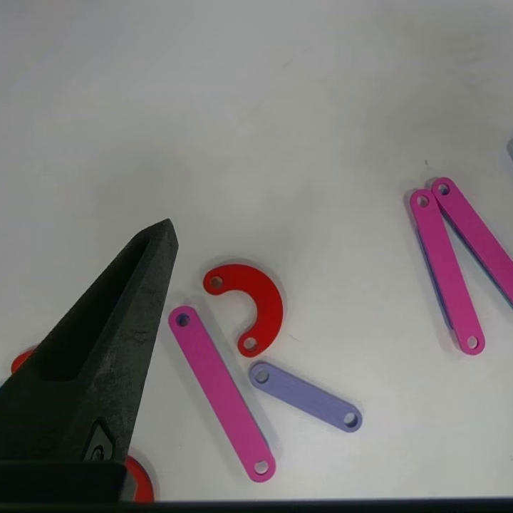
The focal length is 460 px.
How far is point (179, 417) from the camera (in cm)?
31.6
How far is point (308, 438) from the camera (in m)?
0.326
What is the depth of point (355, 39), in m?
0.371
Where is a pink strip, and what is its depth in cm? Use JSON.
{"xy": [204, 360], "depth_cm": 31.1}
